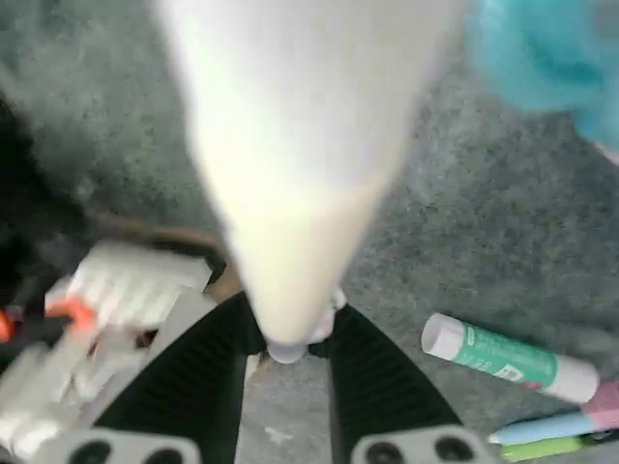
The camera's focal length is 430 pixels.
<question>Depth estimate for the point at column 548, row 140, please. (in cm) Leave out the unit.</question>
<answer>15.9</answer>
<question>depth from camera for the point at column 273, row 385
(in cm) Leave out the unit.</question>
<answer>25.5</answer>
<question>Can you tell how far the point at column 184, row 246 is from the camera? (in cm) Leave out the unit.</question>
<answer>20.5</answer>
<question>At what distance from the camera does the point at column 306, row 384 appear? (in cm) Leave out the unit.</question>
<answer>25.0</answer>
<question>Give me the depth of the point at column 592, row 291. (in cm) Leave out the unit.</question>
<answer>19.2</answer>
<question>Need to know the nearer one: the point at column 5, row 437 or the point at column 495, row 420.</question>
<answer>point at column 5, row 437</answer>
